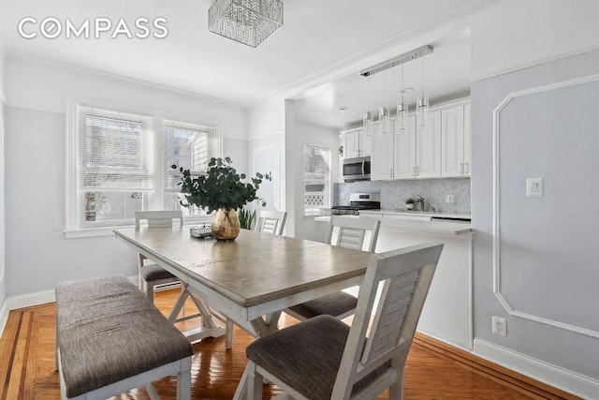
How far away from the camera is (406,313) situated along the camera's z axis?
1.07m

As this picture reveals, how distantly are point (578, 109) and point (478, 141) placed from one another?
0.54 metres

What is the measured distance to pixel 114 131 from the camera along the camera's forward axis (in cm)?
347

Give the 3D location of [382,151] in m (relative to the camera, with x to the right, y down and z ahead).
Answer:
(1.37, -0.81, 4.95)

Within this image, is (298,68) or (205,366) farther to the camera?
(298,68)

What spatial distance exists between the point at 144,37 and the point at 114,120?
1.29 metres

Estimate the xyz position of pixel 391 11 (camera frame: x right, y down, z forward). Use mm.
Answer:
(697, -1422, 2258)

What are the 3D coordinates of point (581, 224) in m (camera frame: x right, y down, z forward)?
(1.64, 0.14, 1.74)

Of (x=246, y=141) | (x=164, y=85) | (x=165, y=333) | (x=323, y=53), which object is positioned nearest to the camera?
(x=165, y=333)

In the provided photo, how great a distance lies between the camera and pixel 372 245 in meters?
1.83

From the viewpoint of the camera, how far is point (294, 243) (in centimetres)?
186

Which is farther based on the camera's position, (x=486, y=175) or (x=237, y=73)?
(x=237, y=73)

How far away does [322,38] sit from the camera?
2656 mm

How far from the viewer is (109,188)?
11.2 feet

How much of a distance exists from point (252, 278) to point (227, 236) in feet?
2.89

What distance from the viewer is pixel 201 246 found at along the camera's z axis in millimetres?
1713

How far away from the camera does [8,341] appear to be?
2.30m

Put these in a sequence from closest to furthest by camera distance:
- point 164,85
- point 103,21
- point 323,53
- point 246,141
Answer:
point 103,21
point 323,53
point 164,85
point 246,141

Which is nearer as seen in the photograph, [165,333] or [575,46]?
[165,333]

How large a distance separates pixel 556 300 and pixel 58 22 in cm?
406

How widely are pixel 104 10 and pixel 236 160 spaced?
2504 mm

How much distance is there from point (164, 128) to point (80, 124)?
2.88 feet

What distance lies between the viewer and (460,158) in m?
3.93
